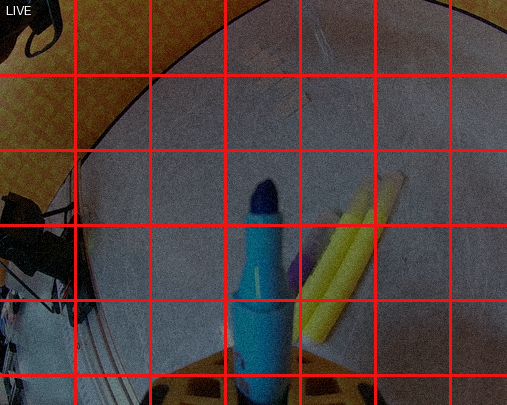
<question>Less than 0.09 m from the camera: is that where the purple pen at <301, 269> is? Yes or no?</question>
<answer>No</answer>
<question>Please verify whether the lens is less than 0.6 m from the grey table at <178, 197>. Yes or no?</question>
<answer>Yes</answer>
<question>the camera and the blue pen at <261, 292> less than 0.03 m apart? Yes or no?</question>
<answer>No</answer>
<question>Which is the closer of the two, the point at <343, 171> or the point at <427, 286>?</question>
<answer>The point at <427, 286></answer>
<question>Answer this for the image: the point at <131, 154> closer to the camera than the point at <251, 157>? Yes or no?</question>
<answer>No</answer>
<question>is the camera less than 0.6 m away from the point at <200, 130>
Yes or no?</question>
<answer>Yes</answer>
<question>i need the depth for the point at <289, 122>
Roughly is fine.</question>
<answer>0.25 m</answer>
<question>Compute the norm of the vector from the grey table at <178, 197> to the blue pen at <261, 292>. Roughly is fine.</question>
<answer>0.24 m</answer>
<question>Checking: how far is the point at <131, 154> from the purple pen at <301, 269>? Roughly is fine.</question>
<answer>0.33 m</answer>
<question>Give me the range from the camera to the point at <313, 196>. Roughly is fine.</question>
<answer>0.20 m</answer>
